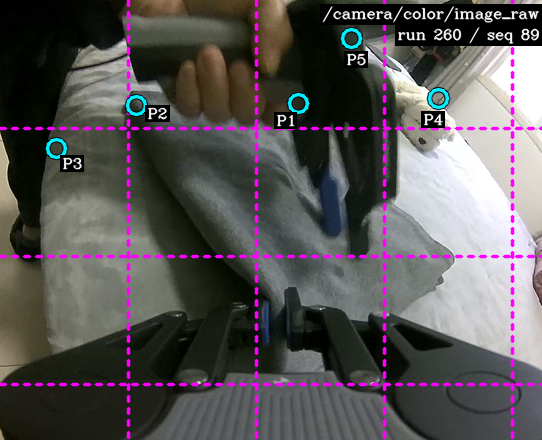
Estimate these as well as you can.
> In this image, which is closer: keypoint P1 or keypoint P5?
It's keypoint P5.
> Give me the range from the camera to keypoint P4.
The depth is 2219 mm.
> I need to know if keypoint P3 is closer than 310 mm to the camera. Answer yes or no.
yes
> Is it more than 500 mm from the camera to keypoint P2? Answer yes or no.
no
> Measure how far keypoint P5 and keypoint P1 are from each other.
Approximately 54 mm.
